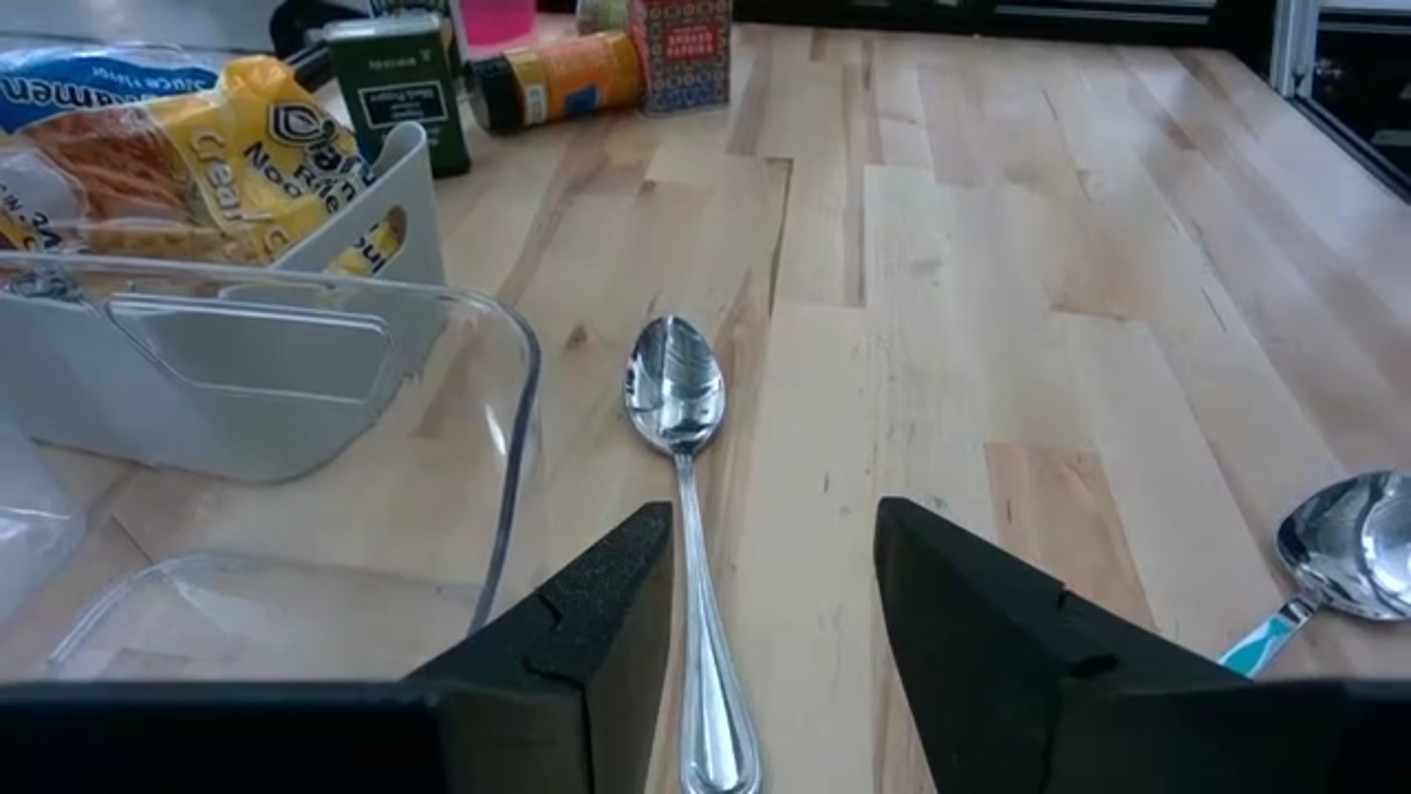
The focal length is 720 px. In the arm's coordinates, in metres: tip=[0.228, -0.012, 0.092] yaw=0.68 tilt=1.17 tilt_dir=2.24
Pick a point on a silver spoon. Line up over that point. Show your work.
Silver spoon: pixel (677, 420)
Where the gripper would land: (747, 781)
Gap right in the image ≈ -0.021 m
Gap up in the image ≈ 0.121 m
Image right, in the arm's axes = (cos(yaw), sin(yaw)) = (cos(0.68), sin(0.68)) = (0.778, 0.629)
Image up, in the arm's axes = (-sin(yaw), cos(yaw)) = (-0.629, 0.778)
Move = gap right × image right + gap up × image up = -0.021 × (0.778, 0.629) + 0.121 × (-0.629, 0.778) = (-0.092, 0.081) m
Goal = tip + move = (0.228, -0.012) + (-0.092, 0.081) = (0.136, 0.069) m
Length of the move = √((-0.092)² + 0.081²) = 0.123 m
Lined up before moving (within 0.02 m)? 0.123 ≥ 0.02, so no
